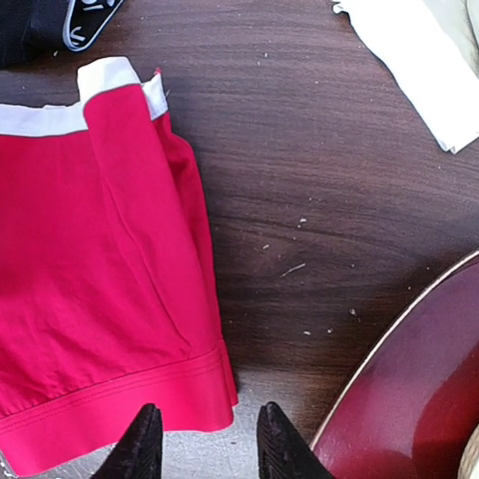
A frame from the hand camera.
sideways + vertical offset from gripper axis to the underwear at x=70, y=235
To point right at the underwear at x=70, y=235, I need to shift 7.6cm left and 1.7cm up.
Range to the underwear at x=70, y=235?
The range from the camera to the underwear at x=70, y=235 is 17.8cm.
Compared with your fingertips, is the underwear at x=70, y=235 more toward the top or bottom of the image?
The underwear at x=70, y=235 is nearer the top of the image than the fingertips.
